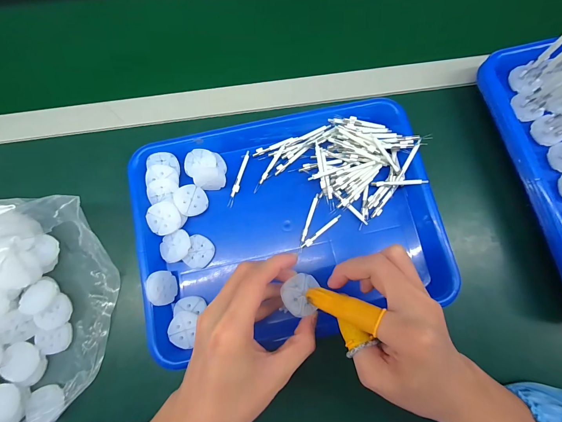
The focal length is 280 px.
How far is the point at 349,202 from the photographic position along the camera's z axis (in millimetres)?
321

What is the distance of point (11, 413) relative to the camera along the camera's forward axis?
0.906 ft

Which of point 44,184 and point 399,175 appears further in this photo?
point 44,184

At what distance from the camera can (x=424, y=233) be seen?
315mm

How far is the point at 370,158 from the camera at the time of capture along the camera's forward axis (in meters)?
0.325

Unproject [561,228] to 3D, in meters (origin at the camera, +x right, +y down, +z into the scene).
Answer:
(0.291, 0.018, 0.285)

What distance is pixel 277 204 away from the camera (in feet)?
1.092

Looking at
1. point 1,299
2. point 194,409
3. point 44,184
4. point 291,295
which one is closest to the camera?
point 194,409

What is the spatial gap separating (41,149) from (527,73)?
0.636m

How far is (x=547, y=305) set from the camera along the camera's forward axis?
1.015 feet

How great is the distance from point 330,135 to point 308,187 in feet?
0.227

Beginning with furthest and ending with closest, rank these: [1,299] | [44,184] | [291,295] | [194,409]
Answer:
[44,184], [1,299], [291,295], [194,409]

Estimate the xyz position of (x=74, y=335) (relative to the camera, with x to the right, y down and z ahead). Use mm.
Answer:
(-228, 138, 307)

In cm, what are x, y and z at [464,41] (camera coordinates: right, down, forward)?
(45.9, -42.1, 70.7)

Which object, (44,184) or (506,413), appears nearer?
(506,413)

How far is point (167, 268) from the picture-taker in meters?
0.315

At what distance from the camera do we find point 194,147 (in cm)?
33.0

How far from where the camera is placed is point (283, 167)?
0.340 meters

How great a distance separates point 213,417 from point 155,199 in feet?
0.738

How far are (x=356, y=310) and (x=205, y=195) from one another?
210 mm

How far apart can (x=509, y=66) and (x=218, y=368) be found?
0.458 m

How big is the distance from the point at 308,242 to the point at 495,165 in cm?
25.8
